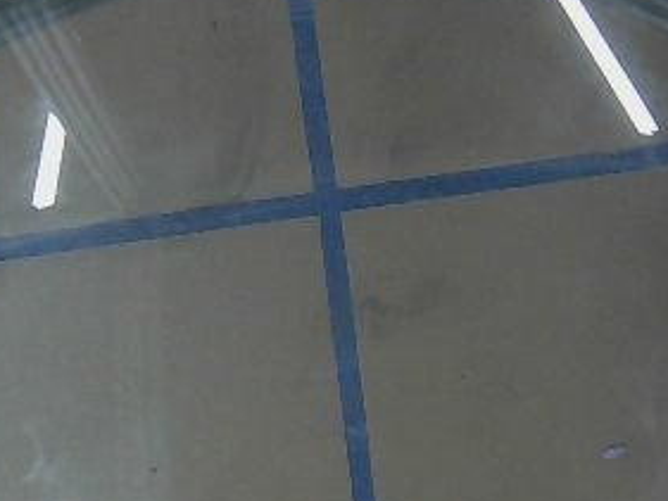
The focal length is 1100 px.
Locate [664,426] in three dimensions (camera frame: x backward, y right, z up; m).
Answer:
(-0.495, 0.148, -0.079)

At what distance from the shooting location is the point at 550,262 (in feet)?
1.579

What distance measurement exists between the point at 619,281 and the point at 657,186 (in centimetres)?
4.4

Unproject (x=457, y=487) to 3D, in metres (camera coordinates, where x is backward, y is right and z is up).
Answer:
(-0.496, 0.056, -0.108)

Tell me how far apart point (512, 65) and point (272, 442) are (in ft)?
0.633

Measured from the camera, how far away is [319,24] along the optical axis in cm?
44.7

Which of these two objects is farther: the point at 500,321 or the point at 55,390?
the point at 500,321

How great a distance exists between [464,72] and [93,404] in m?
0.208

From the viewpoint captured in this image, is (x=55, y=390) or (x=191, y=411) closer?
(x=55, y=390)

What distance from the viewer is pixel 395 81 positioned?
0.458 metres

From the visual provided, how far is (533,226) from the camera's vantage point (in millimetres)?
478

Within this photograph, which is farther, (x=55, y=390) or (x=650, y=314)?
(x=650, y=314)

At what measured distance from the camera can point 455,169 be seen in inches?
18.56

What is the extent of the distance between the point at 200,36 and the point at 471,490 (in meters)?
0.235

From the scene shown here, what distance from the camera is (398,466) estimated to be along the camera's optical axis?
1.617 ft

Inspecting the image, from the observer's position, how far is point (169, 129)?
0.419m

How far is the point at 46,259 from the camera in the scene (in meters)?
0.429

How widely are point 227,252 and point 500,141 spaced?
12.5cm

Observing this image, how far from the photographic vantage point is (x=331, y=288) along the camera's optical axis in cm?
47.9

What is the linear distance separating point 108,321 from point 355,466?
13.0cm

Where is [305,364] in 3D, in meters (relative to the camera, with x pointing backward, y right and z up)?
(-0.483, -0.013, -0.050)
